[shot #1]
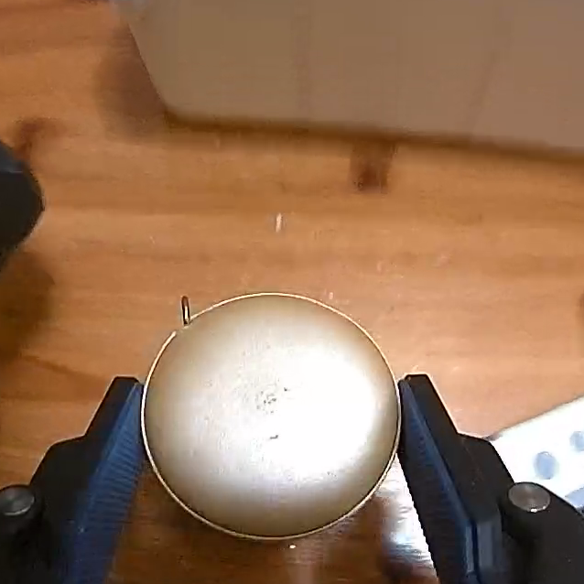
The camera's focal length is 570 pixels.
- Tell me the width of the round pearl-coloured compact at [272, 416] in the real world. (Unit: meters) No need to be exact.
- 0.05 m
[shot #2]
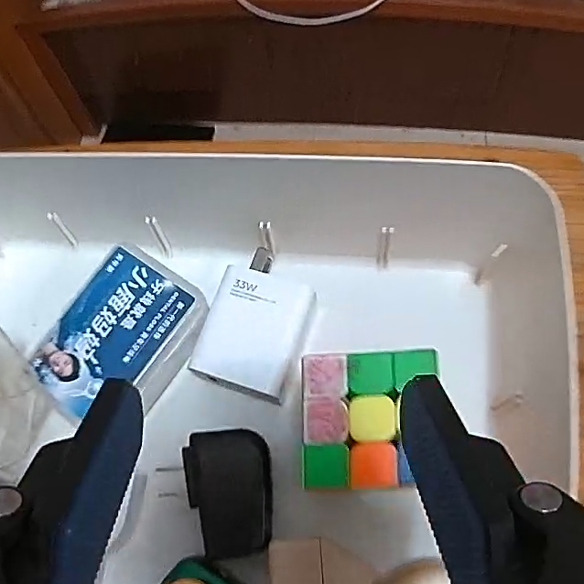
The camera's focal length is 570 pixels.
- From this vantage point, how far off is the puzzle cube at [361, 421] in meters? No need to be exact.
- 0.20 m
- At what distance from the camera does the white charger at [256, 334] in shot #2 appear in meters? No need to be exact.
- 0.25 m
